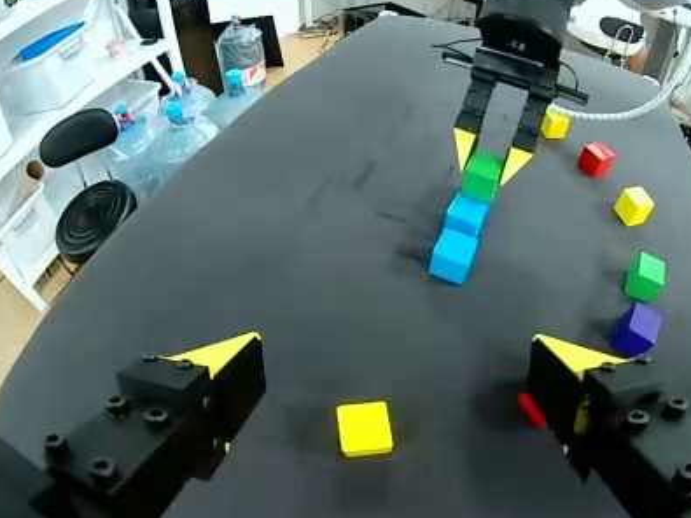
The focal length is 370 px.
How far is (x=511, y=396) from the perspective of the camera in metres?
0.234

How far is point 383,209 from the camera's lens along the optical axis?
35.2 cm

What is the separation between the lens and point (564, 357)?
3.16 inches

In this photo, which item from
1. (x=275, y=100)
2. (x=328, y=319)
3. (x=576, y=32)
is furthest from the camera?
(x=576, y=32)

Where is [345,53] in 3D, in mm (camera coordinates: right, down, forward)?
(-9, -371, 597)

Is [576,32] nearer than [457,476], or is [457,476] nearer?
[457,476]

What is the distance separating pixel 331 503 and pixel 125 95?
69.42 inches

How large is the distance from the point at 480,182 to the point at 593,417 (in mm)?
258

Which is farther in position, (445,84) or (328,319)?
(445,84)

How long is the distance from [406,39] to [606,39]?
1701mm

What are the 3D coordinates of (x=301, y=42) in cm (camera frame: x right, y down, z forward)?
(-38.3, -163.2, 246.8)

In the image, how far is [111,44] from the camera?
120.0 centimetres

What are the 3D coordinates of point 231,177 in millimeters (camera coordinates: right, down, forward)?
(-130, -88, 395)

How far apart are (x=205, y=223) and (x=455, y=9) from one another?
317.3cm

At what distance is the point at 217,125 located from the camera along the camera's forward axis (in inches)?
47.60

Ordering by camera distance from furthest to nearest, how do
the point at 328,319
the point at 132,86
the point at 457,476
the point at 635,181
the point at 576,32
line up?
the point at 576,32 → the point at 132,86 → the point at 635,181 → the point at 328,319 → the point at 457,476

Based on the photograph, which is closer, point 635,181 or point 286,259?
point 286,259

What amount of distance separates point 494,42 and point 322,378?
29.5cm

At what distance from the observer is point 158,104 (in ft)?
4.172

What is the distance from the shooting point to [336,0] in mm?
2846

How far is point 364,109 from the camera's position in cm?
46.8

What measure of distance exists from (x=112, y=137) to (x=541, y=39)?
1.169 meters

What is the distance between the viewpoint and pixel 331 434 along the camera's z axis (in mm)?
231
